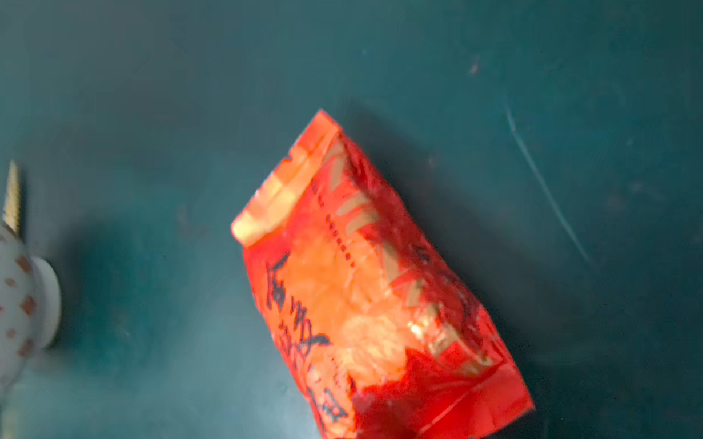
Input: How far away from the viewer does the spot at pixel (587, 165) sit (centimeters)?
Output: 10.4 centimeters
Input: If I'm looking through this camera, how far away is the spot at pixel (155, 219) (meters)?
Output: 0.200 meters
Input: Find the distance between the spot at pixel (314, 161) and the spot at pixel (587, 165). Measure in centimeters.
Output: 8.0 centimeters
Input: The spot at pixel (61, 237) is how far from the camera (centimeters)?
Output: 24.1 centimeters
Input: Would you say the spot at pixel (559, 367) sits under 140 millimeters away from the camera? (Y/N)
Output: Y
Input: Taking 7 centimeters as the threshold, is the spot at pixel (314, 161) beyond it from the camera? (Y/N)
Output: Y
